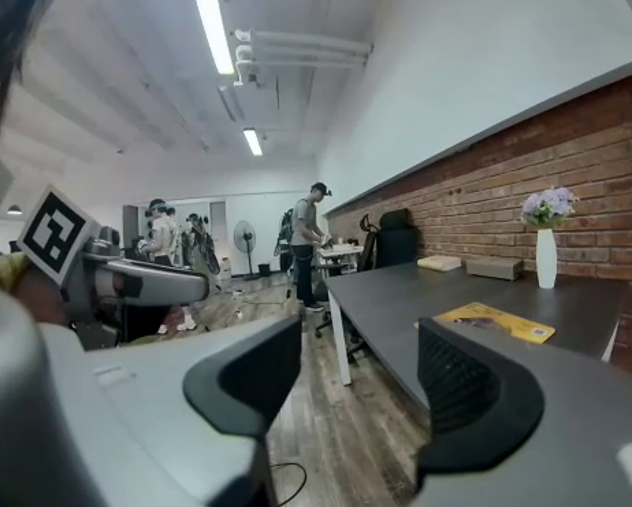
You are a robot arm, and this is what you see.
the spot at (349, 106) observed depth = 221.4 cm
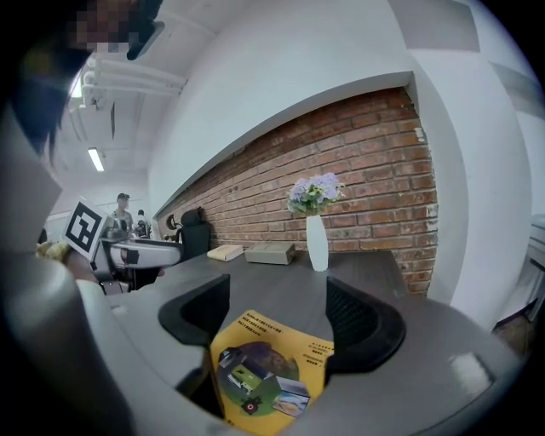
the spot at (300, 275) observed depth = 45.5 cm
